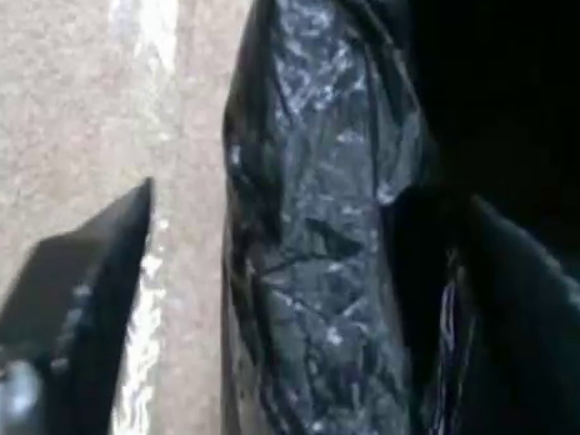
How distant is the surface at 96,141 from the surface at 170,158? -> 0.044m
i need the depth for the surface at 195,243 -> 0.357m
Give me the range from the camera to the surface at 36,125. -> 0.355m
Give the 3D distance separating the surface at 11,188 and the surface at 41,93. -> 0.048m
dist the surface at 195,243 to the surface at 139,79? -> 0.086m
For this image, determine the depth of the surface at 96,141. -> 0.361m
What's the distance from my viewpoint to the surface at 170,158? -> 0.368m
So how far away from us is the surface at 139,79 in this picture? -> 0.376m
